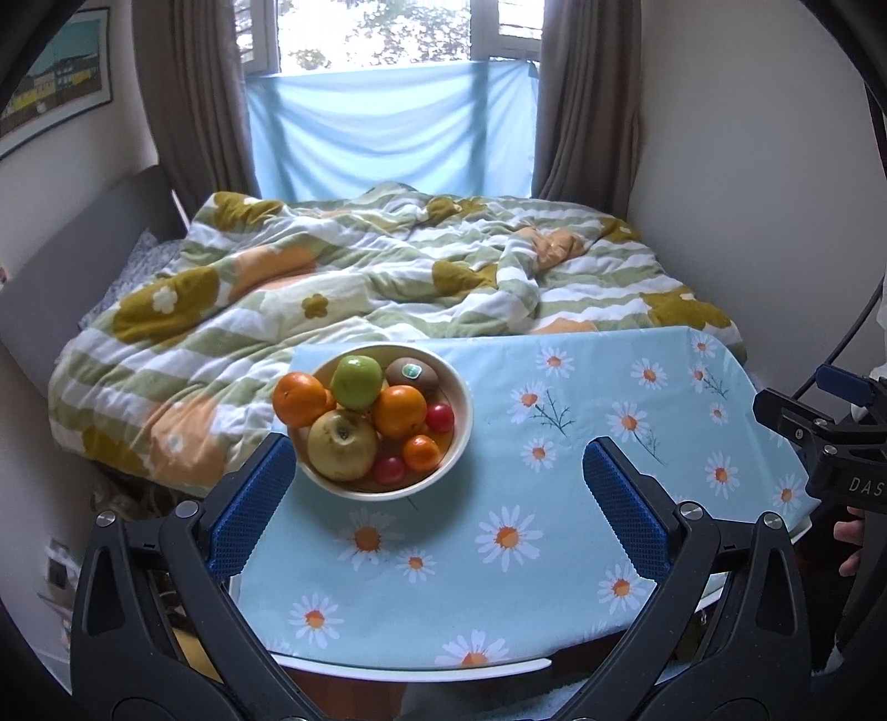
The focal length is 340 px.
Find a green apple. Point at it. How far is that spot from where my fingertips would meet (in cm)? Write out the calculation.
Where the fingertips would meet: pixel (440, 428), depth ≈ 13.1 cm
Green apple: pixel (358, 376), depth ≈ 31.9 cm
Ahead = object depth − fingertip depth = 31.9 − 13.1 = 18.8 cm
Right of the fingertips ≈ -7.9 cm
Down from the fingertips ≈ 0.1 cm
Distance = √(ahead² + right² + down²) = √(18.8² + (-7.9)² + 0.1²) = 20.4 cm
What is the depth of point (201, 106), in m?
0.884
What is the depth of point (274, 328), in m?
0.744
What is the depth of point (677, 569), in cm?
4.6
